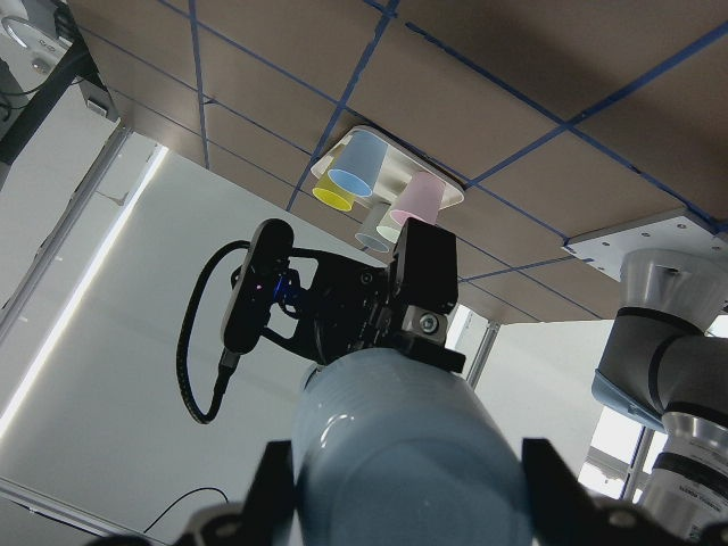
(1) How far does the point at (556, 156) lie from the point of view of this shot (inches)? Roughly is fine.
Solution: 27 inches
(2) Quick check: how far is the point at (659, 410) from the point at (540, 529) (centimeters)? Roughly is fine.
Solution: 66 centimeters
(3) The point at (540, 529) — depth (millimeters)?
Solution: 124 millimeters
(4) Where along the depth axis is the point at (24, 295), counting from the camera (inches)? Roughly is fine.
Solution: 50 inches
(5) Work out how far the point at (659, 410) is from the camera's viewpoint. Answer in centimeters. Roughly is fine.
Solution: 68 centimeters
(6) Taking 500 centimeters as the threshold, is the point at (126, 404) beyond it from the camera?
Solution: no
